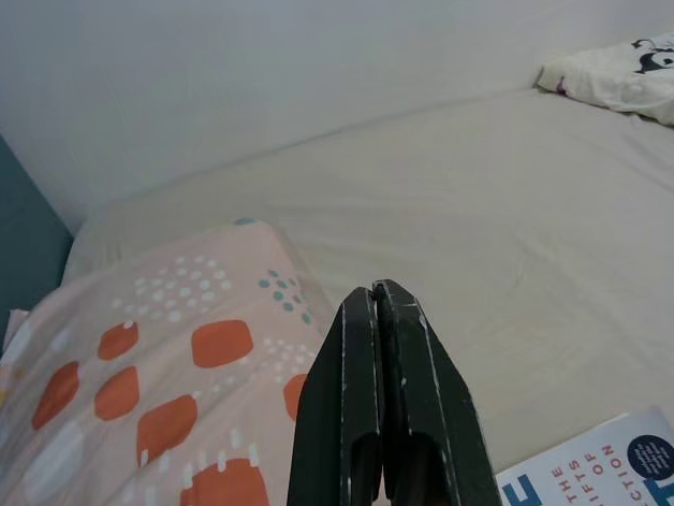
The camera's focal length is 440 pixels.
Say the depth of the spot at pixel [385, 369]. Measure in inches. 3.1 in from the camera.
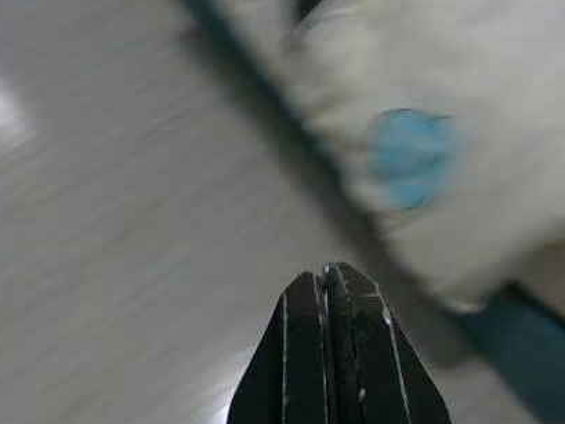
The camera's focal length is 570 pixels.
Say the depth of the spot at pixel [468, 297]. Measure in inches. 21.4 in from the camera.
